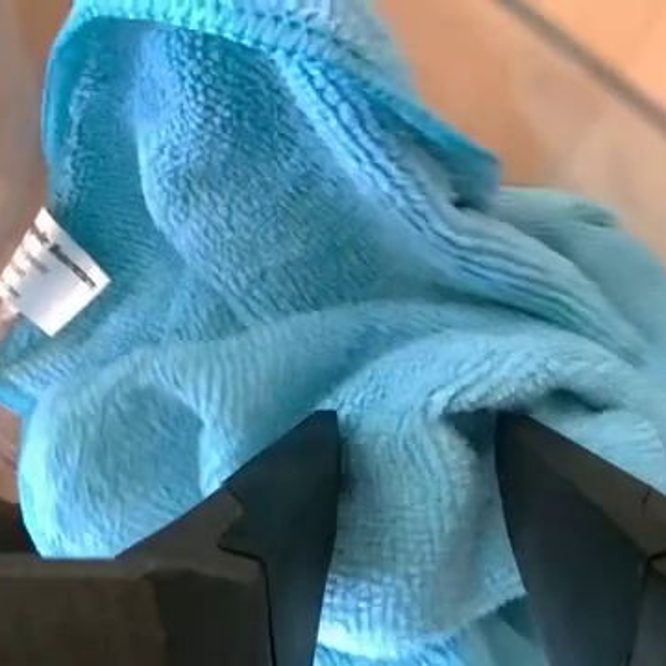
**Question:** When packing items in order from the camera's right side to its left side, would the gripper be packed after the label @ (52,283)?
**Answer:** no

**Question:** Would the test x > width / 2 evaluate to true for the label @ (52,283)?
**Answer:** no

